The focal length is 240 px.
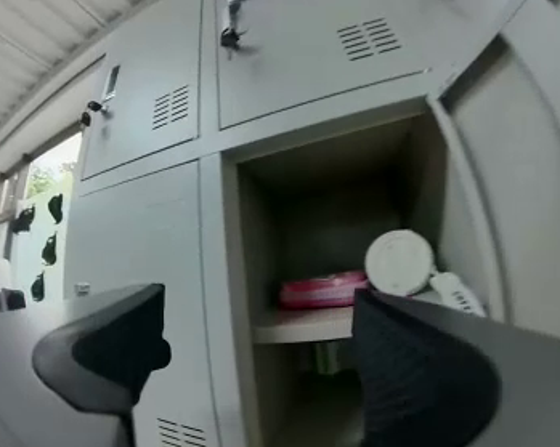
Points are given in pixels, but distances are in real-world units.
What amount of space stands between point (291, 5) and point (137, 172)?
348 millimetres

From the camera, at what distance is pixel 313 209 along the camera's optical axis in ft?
1.940

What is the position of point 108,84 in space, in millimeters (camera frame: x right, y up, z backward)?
(-362, 280, -378)

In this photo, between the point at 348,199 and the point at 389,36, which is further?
the point at 348,199

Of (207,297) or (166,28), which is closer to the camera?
(207,297)

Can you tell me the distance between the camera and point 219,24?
1.019 feet

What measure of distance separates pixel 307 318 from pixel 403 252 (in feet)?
0.496

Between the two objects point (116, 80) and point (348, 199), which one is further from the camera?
point (348, 199)

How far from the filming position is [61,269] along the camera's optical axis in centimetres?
139.7

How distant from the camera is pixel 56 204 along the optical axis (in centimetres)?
154.3

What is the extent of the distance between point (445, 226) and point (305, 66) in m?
0.283

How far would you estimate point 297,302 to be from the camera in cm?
36.7

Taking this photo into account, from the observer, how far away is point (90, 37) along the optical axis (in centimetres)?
111.6

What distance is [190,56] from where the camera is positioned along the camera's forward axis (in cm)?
31.6

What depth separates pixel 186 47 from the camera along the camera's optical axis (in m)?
0.323

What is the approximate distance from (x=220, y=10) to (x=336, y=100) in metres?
0.302

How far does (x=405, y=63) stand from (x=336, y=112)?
0.105 meters

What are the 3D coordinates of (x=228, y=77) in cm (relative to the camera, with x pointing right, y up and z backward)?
(-6.9, 19.9, -28.7)

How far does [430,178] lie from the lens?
31.7cm

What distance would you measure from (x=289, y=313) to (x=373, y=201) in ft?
1.104

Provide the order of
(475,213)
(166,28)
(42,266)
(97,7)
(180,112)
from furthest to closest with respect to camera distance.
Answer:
(42,266) → (97,7) → (166,28) → (180,112) → (475,213)

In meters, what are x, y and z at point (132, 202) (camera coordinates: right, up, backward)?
(-0.205, 0.023, -0.302)

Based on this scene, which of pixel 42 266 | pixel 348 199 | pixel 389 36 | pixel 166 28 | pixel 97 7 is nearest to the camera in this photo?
pixel 389 36
